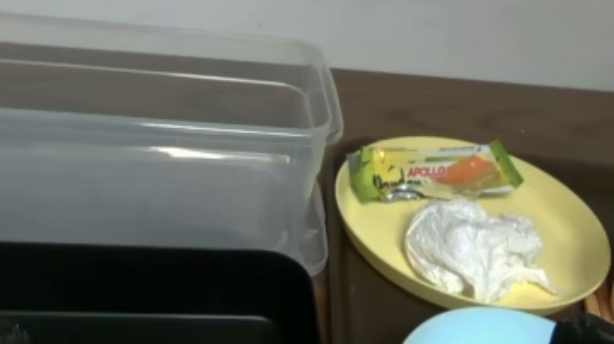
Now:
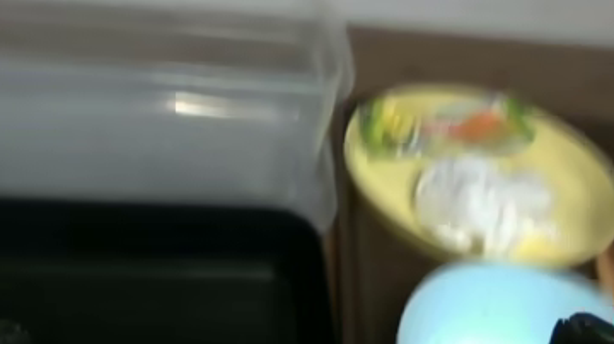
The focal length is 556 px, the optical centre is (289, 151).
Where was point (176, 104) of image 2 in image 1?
[169, 153]
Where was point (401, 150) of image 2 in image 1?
[392, 193]
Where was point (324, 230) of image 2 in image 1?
[316, 274]
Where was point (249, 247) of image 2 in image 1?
[241, 294]
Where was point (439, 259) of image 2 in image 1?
[430, 303]
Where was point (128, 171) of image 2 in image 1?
[121, 218]
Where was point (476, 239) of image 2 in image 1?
[466, 283]
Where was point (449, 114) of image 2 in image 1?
[438, 157]
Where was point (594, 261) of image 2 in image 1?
[584, 306]
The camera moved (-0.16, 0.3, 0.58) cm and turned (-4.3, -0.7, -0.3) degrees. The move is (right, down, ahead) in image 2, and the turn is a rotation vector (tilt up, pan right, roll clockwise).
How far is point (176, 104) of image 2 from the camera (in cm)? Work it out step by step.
Match in image 1: (169, 153)
Lens distortion: small
Without the rotation = (169, 153) rotated by (4.3, 0.7, 0.3) degrees = (176, 111)
Parallax in y = 111 - 104 = 7 px, too small to triangulate
Depth ~ 31.9 cm
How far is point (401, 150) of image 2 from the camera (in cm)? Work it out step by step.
Match in image 1: (392, 193)
Lens distortion: small
Without the rotation = (392, 193) rotated by (4.3, 0.7, 0.3) degrees = (399, 152)
Parallax in x = 399 - 401 = -2 px, too small to triangulate
Depth ~ 40.6 cm
